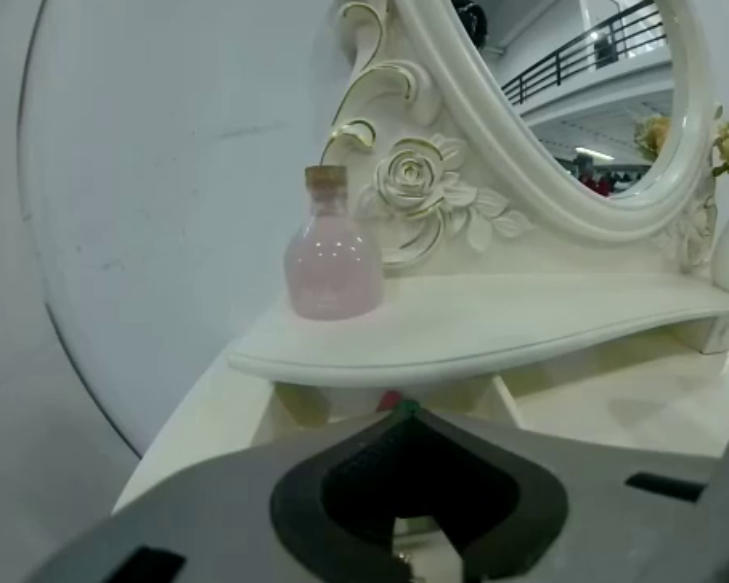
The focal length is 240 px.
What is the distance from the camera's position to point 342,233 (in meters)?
0.166

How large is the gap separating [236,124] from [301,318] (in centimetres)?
23.0

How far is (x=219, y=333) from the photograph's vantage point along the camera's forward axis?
325mm

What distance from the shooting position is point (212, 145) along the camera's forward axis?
0.237 metres

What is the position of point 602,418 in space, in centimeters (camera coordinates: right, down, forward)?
(20.8, 11.7, 13.8)

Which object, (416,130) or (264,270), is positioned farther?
(264,270)

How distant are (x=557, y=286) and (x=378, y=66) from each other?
0.886 feet

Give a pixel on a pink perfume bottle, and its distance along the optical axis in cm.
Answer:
(329, 270), 16.5 cm

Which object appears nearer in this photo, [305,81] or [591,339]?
[591,339]

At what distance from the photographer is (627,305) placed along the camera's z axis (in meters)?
0.146

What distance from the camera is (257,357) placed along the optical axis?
13.7 cm

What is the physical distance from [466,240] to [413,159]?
0.094m

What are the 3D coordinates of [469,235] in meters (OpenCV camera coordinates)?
(0.103, -0.057, 0.221)

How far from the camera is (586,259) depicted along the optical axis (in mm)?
219

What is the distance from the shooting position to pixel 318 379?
0.124m

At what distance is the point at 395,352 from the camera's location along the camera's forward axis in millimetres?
131

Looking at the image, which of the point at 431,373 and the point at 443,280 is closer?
the point at 431,373

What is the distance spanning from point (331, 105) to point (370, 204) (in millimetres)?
121
